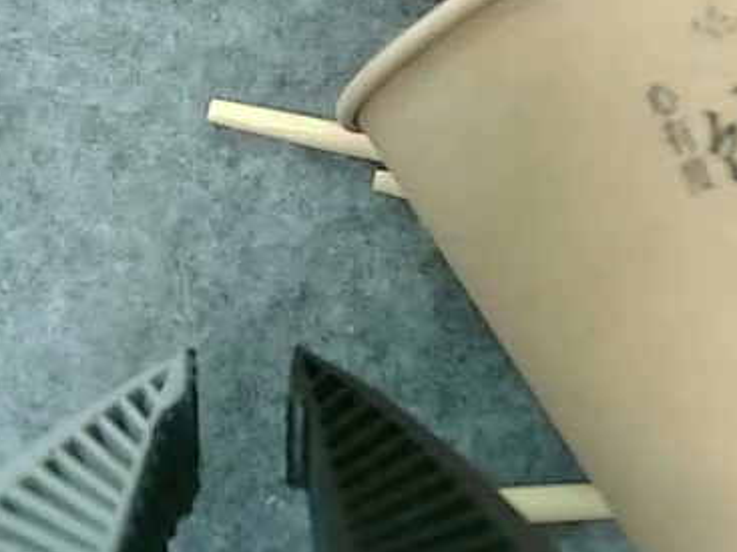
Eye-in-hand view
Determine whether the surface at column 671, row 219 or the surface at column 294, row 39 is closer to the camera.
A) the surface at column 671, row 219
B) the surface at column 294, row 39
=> A
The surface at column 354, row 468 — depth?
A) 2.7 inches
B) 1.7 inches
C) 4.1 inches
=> C
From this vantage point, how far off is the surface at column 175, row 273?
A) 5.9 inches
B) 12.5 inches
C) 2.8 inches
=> A
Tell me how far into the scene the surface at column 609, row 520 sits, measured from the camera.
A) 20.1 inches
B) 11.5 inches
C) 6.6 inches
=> C
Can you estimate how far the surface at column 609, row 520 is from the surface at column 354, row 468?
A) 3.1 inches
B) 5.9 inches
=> A
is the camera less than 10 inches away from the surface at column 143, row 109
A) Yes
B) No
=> A
